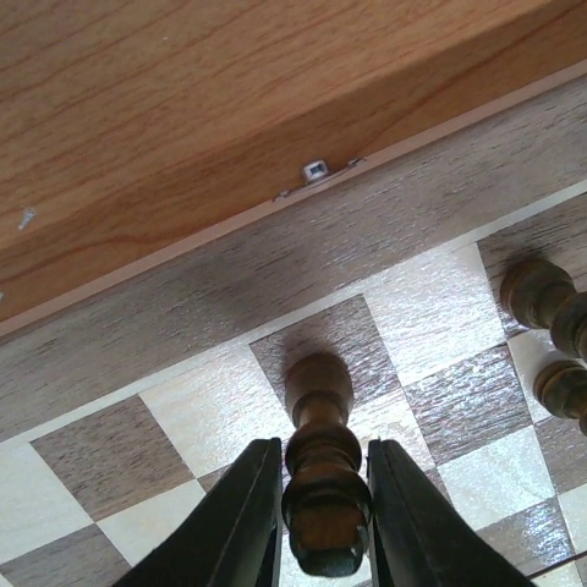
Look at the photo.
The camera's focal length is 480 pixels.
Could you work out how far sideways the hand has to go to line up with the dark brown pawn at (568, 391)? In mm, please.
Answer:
Right: 62 millimetres.
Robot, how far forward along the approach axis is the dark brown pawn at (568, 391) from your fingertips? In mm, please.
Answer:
Approx. 30 millimetres.
